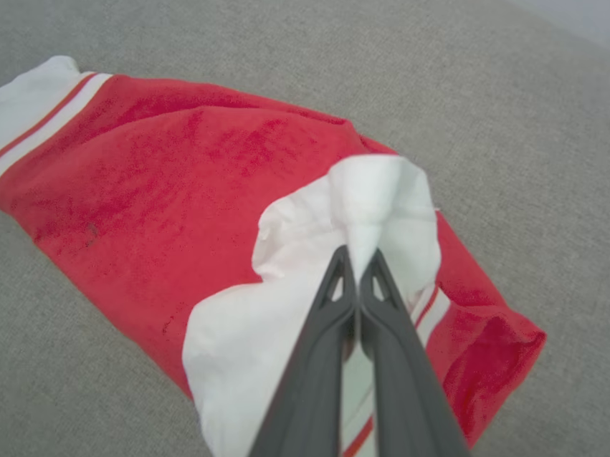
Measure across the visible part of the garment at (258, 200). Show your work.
Actual span ≈ 16.8 cm
Edge pixels: (120, 330), (344, 120)
Apparent span = √((344 - 120)² + (330 - 120)²) = 307 px
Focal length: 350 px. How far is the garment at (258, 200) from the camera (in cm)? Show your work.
Distance = focal length · actual span / apparent span = 350 · 16.8 / 307 = 19.2 cm
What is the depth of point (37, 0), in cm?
26.1
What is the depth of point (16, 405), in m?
0.176
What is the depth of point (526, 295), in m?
0.200
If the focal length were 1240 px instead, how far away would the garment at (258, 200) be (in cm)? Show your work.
Distance = focal length · actual span / apparent span = 1240 · 16.8 / 307 = 67.9 cm
